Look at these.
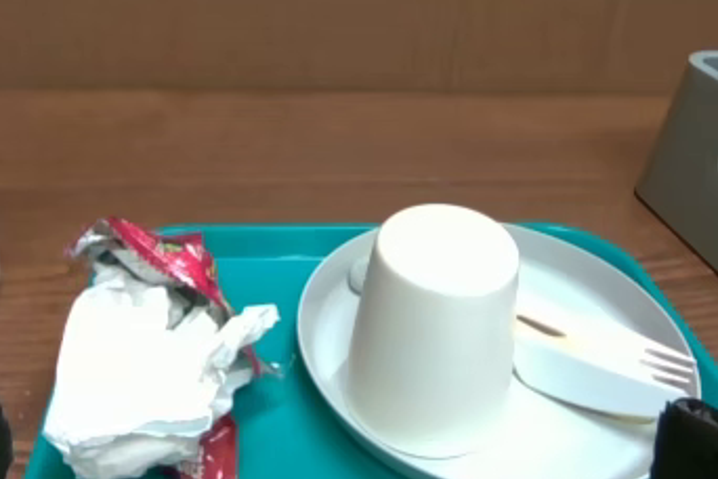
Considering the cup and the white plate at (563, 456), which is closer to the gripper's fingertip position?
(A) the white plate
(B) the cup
B
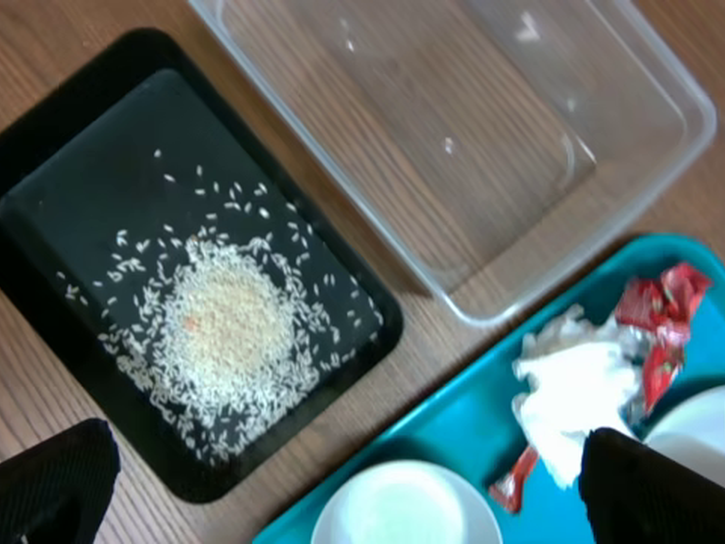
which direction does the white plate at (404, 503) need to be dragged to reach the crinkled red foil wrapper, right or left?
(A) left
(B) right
B
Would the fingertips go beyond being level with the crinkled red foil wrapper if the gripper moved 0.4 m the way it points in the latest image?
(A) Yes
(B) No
A
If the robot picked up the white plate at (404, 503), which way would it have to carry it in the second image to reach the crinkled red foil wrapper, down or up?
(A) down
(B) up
B
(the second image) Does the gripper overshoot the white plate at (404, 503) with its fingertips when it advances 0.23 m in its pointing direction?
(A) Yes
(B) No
A
